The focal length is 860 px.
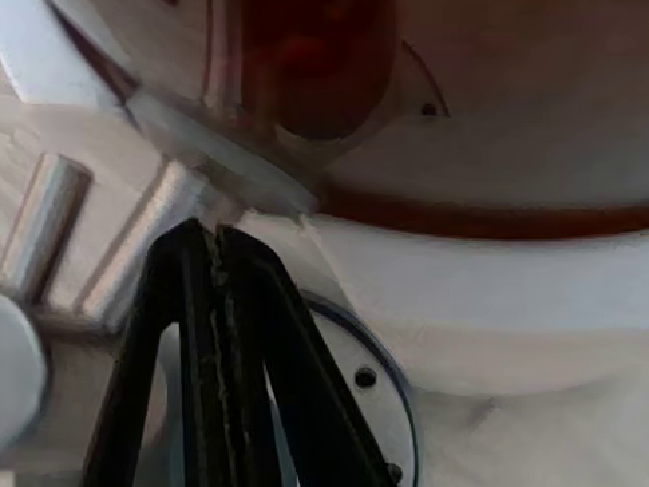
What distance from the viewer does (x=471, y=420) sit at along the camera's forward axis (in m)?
0.358

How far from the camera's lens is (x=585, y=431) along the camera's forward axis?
13.92 inches

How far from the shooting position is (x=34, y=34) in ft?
0.505

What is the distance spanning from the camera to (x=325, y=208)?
5.57 inches

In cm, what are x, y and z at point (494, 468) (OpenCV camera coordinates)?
(6.4, 8.8, 35.4)

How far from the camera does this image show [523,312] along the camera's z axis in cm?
14.0

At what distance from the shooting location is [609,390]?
1.166ft

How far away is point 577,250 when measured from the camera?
5.42 inches

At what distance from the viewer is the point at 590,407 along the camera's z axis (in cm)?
35.5

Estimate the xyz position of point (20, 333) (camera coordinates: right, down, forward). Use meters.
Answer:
(-0.042, 0.012, 0.113)

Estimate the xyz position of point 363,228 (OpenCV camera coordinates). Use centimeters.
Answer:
(0.5, -0.2, 14.2)

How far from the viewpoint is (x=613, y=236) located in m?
0.137
